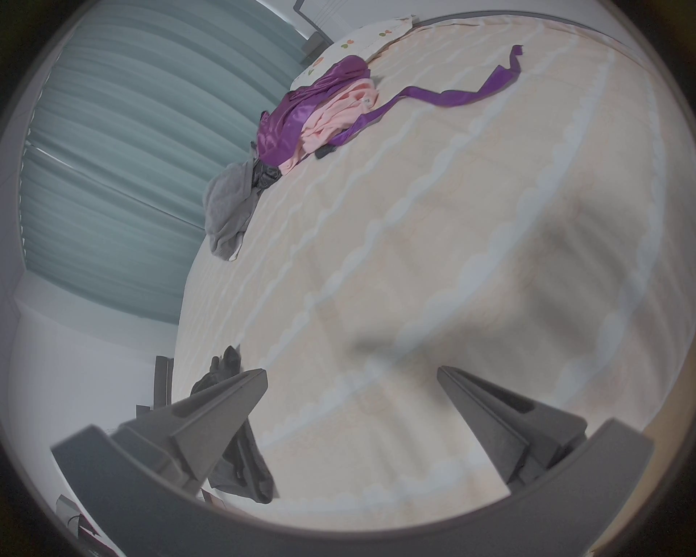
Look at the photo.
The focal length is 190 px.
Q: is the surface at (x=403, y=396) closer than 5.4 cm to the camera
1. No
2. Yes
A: 1
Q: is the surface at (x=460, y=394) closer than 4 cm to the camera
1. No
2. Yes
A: 1
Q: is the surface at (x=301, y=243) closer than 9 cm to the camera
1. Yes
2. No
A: 2
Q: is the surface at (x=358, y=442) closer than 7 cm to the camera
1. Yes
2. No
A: 2
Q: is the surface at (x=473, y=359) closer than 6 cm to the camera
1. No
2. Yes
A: 1
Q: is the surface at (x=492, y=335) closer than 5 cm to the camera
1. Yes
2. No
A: 2
